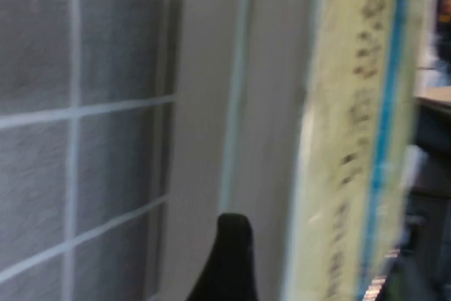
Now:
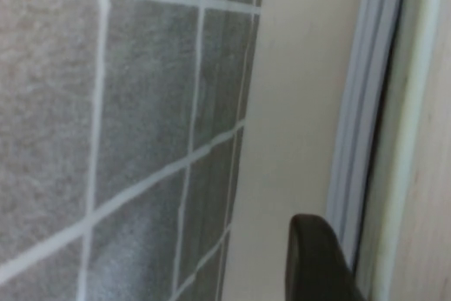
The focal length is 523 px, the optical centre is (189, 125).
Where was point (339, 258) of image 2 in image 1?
on the gripper
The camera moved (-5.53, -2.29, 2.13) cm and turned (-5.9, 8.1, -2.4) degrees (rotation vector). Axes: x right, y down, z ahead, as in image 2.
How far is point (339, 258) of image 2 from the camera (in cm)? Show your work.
Same point in image 1: it moves with the camera, so can't triangulate
Depth ≈ 9.2 cm
